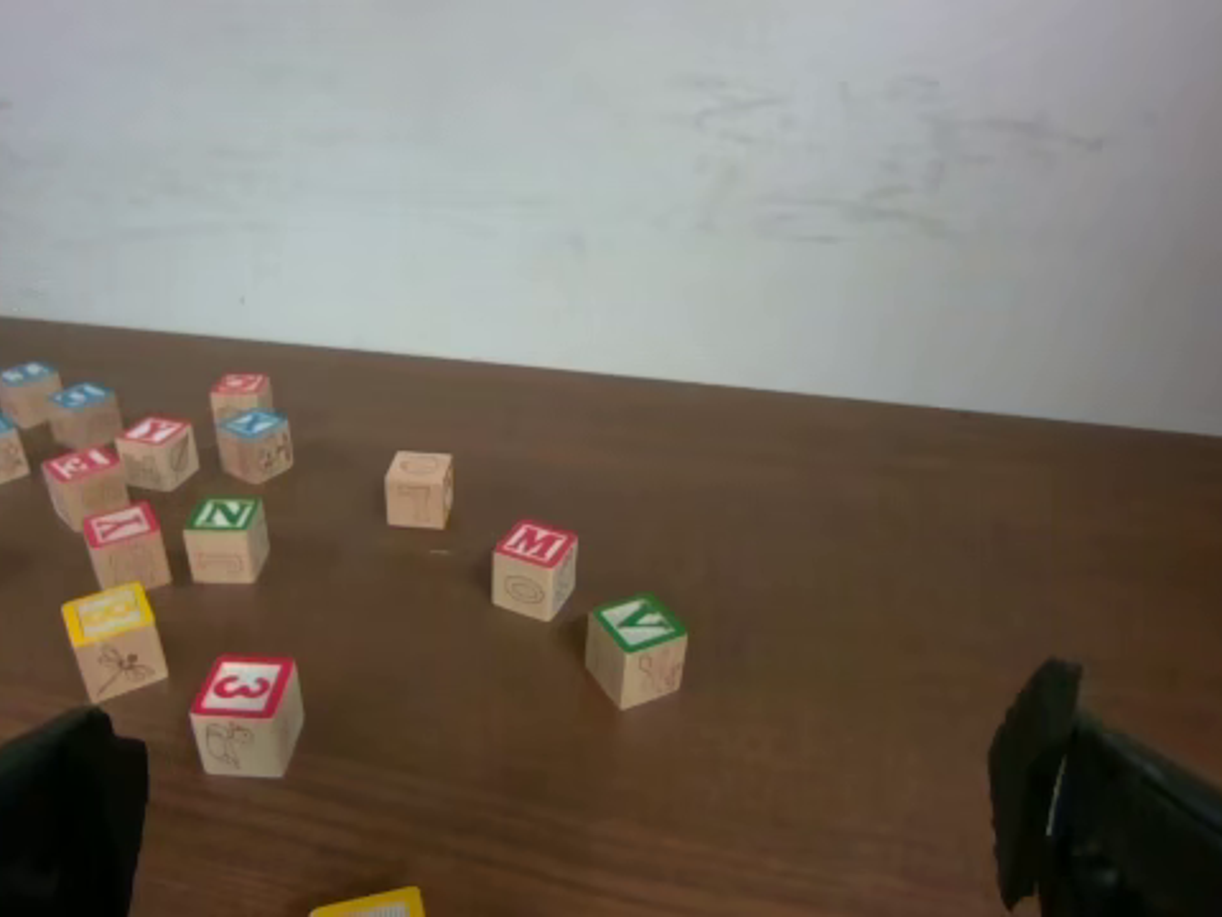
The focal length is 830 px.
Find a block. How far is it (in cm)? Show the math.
Position in the image: (245, 704)
Endpoints: (246, 658), (246, 775)
Size in pixels = 775 − 658 = 117 px
True size ≈ 4.1 cm
Distance from the camera = focal length × true size ÷ size in pixels = 830 × 4.1 ÷ 117 = 29.1 cm
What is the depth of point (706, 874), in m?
0.27
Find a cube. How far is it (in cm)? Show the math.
Position in the image: (637, 632)
Endpoints: (619, 601), (653, 697)
Size in pixels = √((653 − 619)² + (697 − 601)²) = 102 px
True size ≈ 4.0 cm
Distance from the camera = focal length × true size ÷ size in pixels = 830 × 4.0 ÷ 102 = 32.5 cm
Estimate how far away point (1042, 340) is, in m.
0.56
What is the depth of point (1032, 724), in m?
0.09
